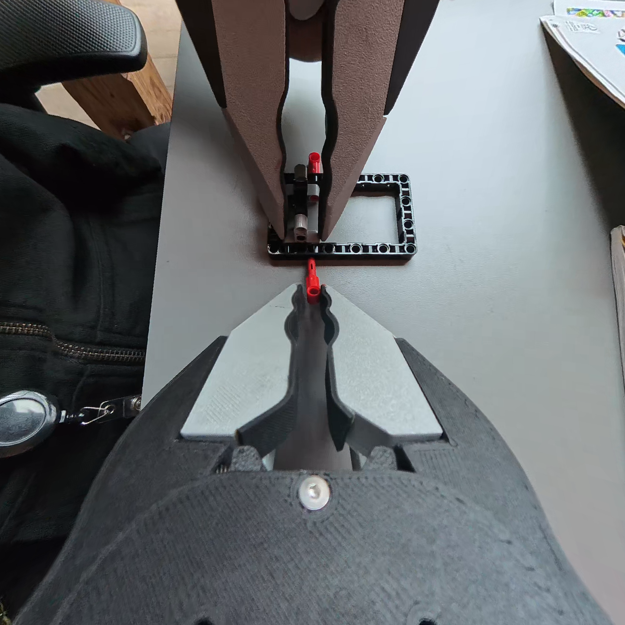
What distance separates the red pin located at <310, 283> from the grey tabletop located at <474, 237>?
approximately 109 mm

Distance of the grey tabletop located at <474, 237> from the lens?
approximately 164 mm

Tell me the distance between the camera and the red pin located at <310, 283>.
approximately 143 mm

Could you estimate how far pixel <340, 447> is from the camera?
approximately 131 mm

Need depth of pixel <570, 541> from the camera.
approximately 126 mm

